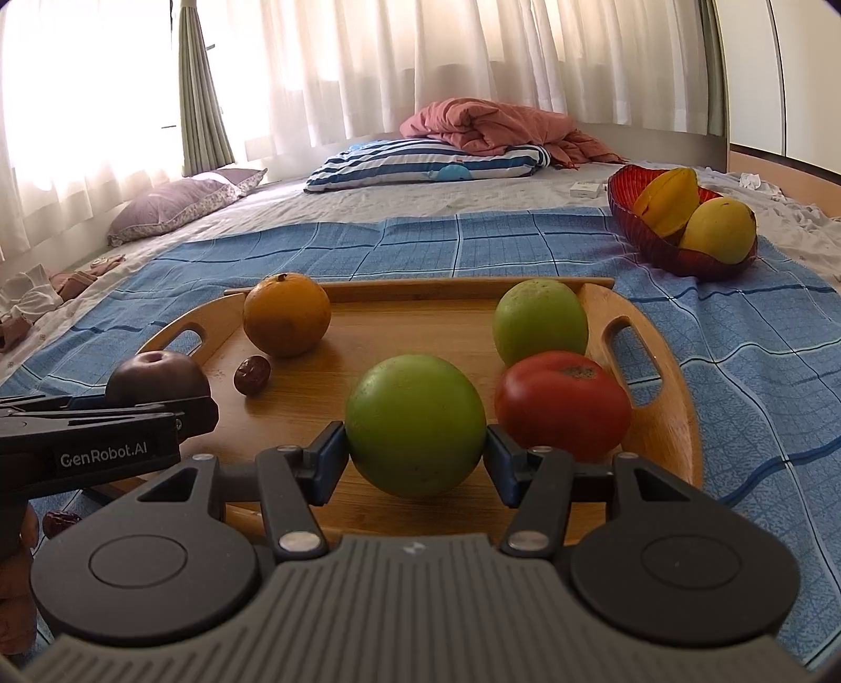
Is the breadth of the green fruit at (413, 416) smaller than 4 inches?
Yes.
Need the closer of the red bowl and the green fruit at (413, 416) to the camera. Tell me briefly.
Looks like the green fruit.
